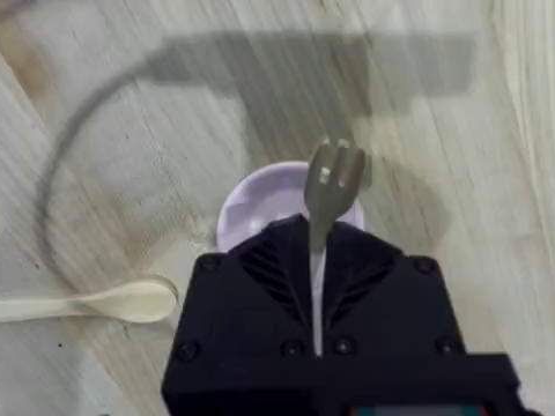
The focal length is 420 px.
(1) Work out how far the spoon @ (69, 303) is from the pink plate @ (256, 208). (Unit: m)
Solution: approx. 0.115 m
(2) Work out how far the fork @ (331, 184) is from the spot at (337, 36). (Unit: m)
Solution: approx. 0.075 m
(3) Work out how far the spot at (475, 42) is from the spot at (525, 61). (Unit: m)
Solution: approx. 0.032 m
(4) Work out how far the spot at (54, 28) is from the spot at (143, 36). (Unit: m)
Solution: approx. 0.039 m
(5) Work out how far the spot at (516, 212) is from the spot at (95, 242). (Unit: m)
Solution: approx. 0.241 m
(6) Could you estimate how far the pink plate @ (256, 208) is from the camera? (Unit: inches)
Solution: approx. 8.9 in
